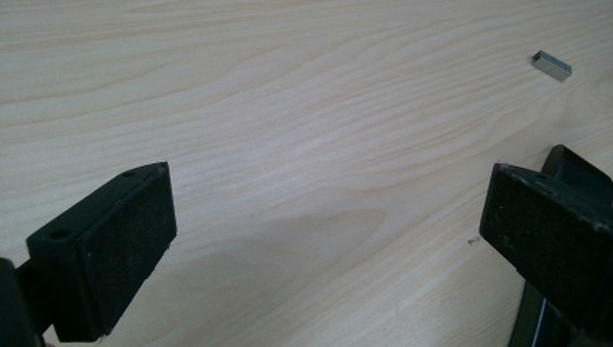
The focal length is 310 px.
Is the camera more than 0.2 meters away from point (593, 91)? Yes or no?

Yes

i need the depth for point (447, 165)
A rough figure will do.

Around 0.22 meters

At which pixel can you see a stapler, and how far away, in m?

(570, 169), 0.23 meters

